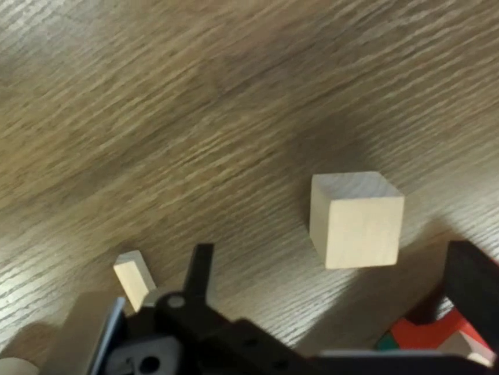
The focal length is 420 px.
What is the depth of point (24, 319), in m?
0.205
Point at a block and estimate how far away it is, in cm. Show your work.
Pixel: (364, 232)
Opposite edges: (357, 171), (357, 268)
Apparent span = 268 - 171 = 97 px
Actual span ~ 4.1 cm
Distance = focal length * actual span / apparent span = 420 * 4.1 / 97 = 17.8 cm
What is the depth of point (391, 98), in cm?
17.3
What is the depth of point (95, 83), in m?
0.163
